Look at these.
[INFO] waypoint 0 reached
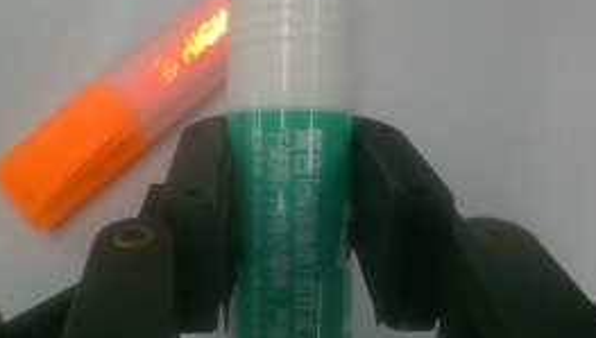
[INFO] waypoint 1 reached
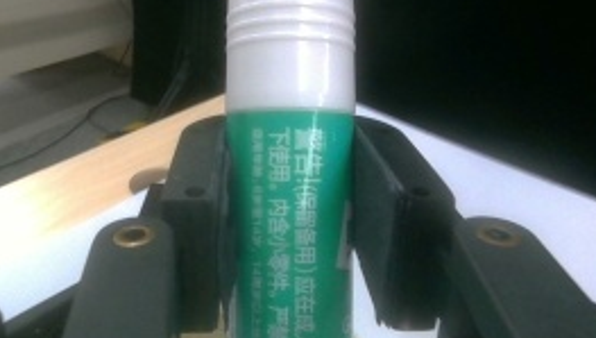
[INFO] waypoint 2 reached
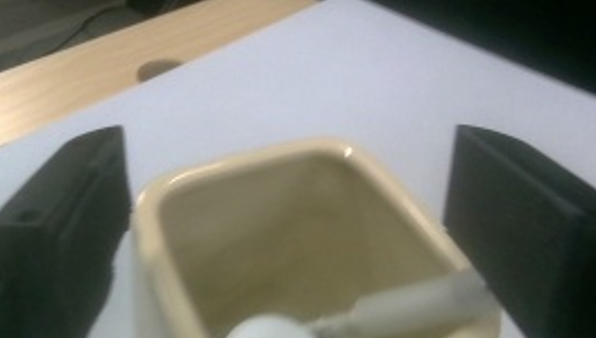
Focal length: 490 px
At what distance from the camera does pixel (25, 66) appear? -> The depth is 372 mm.
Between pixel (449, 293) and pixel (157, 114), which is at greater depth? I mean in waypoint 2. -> Pixel (157, 114) lies farther out.
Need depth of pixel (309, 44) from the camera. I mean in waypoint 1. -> The camera is 91 mm from pixel (309, 44).
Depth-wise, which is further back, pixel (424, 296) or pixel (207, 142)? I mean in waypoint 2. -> Pixel (207, 142) sits farther back.
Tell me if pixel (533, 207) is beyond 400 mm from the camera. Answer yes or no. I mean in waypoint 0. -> No
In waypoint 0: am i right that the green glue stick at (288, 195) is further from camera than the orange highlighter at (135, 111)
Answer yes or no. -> No
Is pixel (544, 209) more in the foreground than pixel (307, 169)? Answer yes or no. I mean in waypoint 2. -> Yes
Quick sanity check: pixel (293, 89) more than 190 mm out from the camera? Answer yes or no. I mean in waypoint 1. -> No
